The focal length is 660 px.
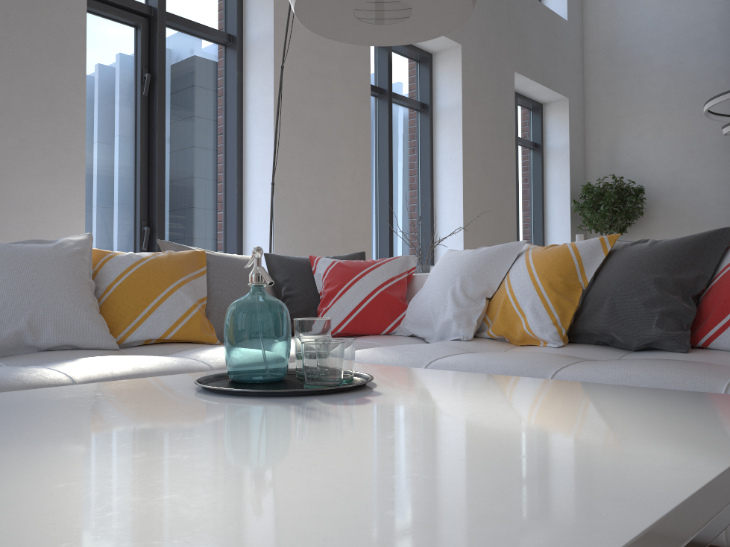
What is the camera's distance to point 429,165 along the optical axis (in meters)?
6.42

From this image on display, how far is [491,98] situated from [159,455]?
21.2ft

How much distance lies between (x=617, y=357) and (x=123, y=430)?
168 cm

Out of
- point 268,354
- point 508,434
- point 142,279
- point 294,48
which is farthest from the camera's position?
point 294,48

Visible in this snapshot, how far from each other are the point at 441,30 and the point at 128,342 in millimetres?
1526

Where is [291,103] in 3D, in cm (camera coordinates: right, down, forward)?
(-51, -119, 465)

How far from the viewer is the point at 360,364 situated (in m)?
1.62

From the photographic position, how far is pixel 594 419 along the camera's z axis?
87cm

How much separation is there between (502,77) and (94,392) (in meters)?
6.38

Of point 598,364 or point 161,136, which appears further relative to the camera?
point 161,136

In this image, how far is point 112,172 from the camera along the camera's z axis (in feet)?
13.6

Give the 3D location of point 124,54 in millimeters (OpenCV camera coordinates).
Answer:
(-1532, -1396, 4235)

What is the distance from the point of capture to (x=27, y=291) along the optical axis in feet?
7.14

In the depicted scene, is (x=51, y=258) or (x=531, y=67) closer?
(x=51, y=258)

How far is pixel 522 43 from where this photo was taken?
7160 mm

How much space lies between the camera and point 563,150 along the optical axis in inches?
315

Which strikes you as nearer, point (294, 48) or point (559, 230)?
point (294, 48)

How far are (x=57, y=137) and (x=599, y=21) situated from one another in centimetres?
700

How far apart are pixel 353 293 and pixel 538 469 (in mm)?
2368

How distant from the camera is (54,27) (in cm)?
345

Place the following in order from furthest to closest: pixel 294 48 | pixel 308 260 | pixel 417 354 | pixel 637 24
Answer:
pixel 637 24, pixel 294 48, pixel 308 260, pixel 417 354

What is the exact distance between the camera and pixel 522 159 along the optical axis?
8.04m

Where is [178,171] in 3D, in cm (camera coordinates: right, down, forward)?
(-127, -69, 450)
